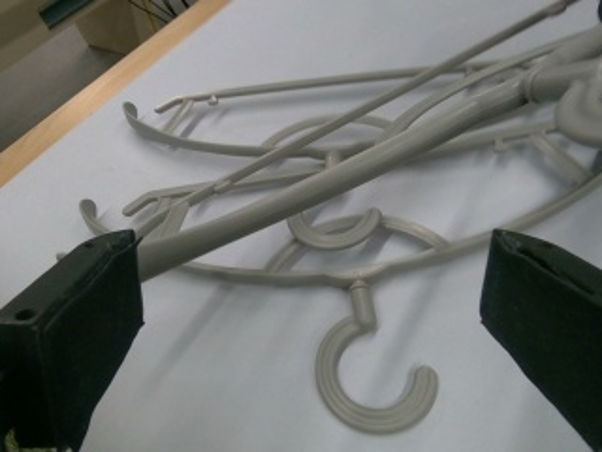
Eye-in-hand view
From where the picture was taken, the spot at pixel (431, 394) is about 8.4 inches away.
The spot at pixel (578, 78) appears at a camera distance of 5.2 inches.
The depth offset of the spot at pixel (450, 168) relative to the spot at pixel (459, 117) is 6.2 inches.
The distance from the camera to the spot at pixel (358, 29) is 17.5 inches.
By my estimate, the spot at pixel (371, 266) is 10.2 inches from the camera.
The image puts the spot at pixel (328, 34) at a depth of 17.6 inches.
